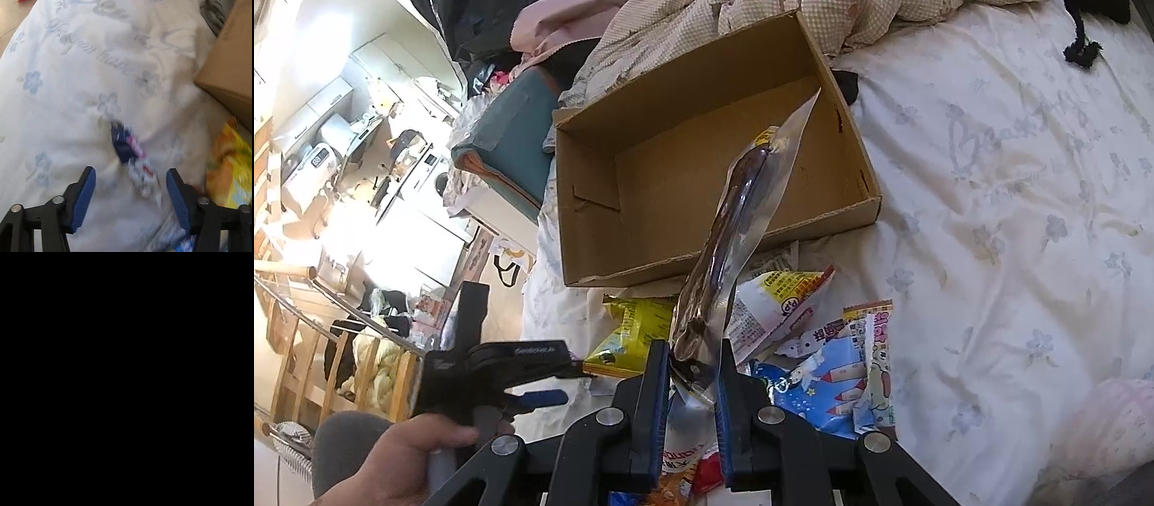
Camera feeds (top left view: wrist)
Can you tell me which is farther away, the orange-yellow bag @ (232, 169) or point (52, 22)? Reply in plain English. Of the two, the orange-yellow bag @ (232, 169) and point (52, 22), the farther is point (52, 22).
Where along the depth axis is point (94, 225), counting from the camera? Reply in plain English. Along the camera's viewing axis, point (94, 225) is 0.119 m out.
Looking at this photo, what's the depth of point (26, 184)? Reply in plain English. From the lens, point (26, 184) is about 0.110 m away.
